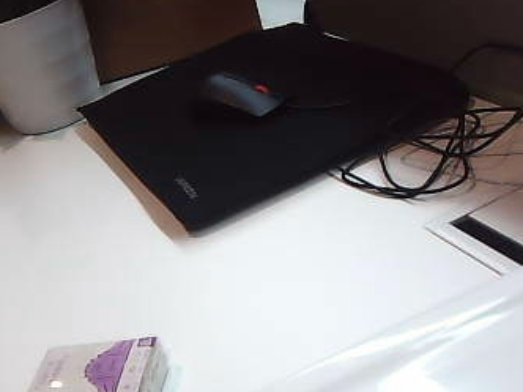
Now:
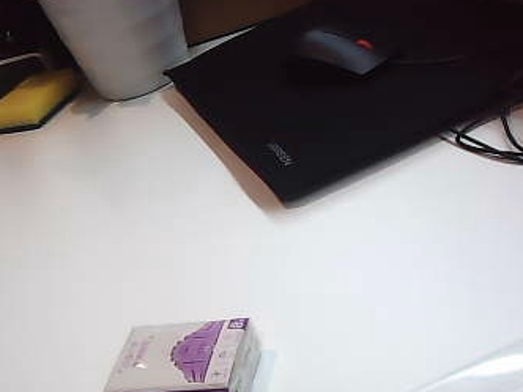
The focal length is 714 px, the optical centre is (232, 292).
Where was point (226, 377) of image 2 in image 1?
[135, 389]
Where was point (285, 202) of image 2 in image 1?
[191, 231]
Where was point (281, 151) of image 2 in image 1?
[187, 186]
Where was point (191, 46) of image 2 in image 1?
[103, 84]
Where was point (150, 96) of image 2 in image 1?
[64, 131]
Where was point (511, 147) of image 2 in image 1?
[387, 183]
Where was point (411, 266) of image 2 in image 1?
[301, 288]
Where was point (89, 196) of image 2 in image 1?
[4, 226]
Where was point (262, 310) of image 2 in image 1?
[169, 330]
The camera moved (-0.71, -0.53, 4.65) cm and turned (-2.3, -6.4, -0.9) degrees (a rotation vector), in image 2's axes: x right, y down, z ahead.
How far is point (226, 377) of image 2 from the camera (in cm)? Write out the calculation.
In image 1: (135, 389)
Lens distortion: small
Corrected for the turn = (135, 389) rotated by (2.3, 6.4, 0.9) degrees = (214, 358)
Disparity in y = 358 - 377 = -19 px
Pixels from centre = 358 - 292 = 66 px
Depth = (focal length · move down - pixels from centre · move ahead) / disparity = (714 · (-0.53) - 66 · 4.65) / (-19) = (-378.42 - 306.9) / (-19) = -685.32 / (-19) = 36.1 cm
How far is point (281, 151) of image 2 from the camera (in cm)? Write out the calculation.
In image 1: (187, 186)
Lens distortion: small
Corrected for the turn = (187, 186) rotated by (2.3, 6.4, 0.9) degrees = (269, 156)
Disparity in x = 269 - 281 = -12 px
Pixels from centre = 269 - 232 = 37 px
Depth = (focal length · move right - pixels from centre · move ahead) / disparity = (714 · (-0.71) - 37 · 4.65) / (-12) = (-506.94 - 172.05) / (-12) = -678.99 / (-12) = 56.6 cm
